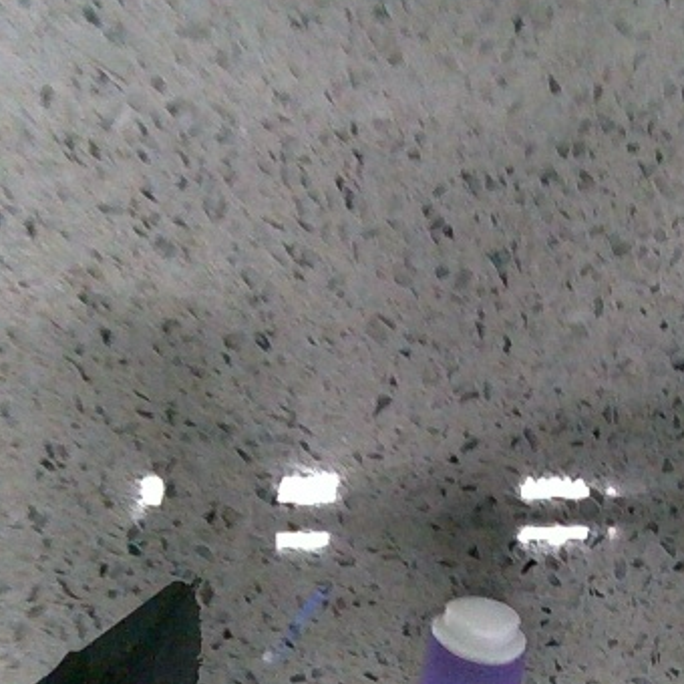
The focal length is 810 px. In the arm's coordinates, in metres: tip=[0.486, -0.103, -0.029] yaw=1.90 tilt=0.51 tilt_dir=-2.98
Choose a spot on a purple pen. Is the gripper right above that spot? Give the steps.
Purple pen: pixel (473, 670)
Spot straight below the gripper: (488, 569)
Error right in the image ≈ -0.004 m
Error up in the image ≈ -0.014 m
Image right, in the arm's axes = (cos(yaw), sin(yaw)) = (cos(1.90), sin(1.90)) = (-0.323, 0.946)
Image up, in the arm's axes = (-sin(yaw), cos(yaw)) = (-0.946, -0.323)
Move = error right · image right + error up · image up = -0.004 · (-0.323, 0.946) + (-0.014) · (-0.946, -0.323) = (0.015, 0.001) m
Goal = tip + move = (0.486, -0.103) + (0.015, 0.001) = (0.501, -0.102) m
Distance to move = √(0.015² + 0.001²) = 0.015 m
Lined up (within 0.02 m)? 0.015 < 0.02, so yes
